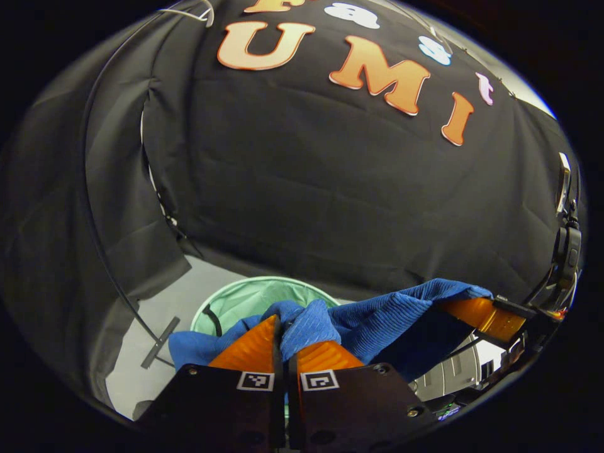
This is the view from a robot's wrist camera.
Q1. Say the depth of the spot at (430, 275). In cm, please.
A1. approx. 91.4 centimetres

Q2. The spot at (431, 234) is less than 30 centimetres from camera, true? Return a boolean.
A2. false

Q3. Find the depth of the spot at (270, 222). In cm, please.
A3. approx. 84.7 centimetres

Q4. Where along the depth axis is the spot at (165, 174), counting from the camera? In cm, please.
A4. approx. 66.7 centimetres

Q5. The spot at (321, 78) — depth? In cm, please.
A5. approx. 49.0 centimetres

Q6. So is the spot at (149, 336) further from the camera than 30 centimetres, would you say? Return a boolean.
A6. true

